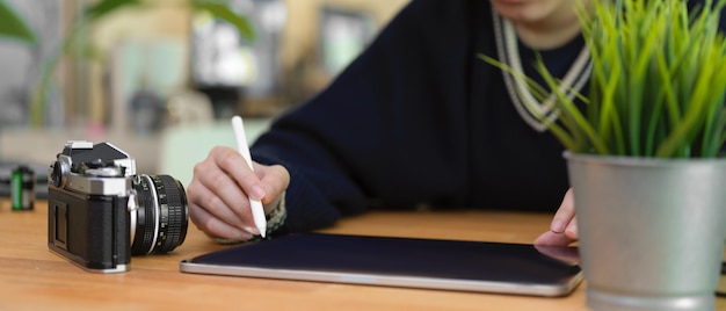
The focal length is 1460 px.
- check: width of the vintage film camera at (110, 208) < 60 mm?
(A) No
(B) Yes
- A
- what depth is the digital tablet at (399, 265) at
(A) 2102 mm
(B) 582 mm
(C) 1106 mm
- C
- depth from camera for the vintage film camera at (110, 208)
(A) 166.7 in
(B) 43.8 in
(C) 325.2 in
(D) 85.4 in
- B
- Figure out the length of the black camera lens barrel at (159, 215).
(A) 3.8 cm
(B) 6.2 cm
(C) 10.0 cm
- B
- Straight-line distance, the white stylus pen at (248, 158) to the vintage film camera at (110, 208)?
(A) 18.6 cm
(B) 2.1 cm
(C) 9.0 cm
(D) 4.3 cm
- A
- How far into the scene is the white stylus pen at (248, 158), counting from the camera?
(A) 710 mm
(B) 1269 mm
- B
